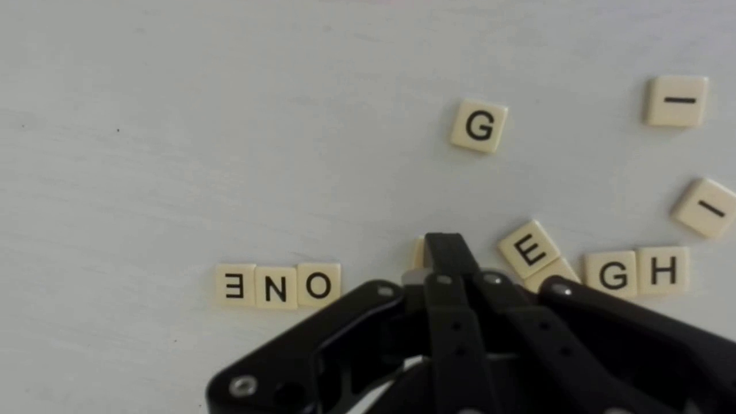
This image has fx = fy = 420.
Q: the point at 105,191 vs the point at 535,314, which is further away
A) the point at 535,314
B) the point at 105,191
A: B
Q: Let me know whether the point at 220,390 is farther from the camera than 0.1 m.
A) No
B) Yes
A: A
Q: Distance between the point at 535,314 and the point at 220,390 please
A) 0.016 m
B) 0.034 m
C) 0.073 m
D) 0.156 m
A: C
Q: I'd like to know the distance between the point at 171,190 and the point at 105,191.
A) 0.032 m
B) 0.015 m
A: A
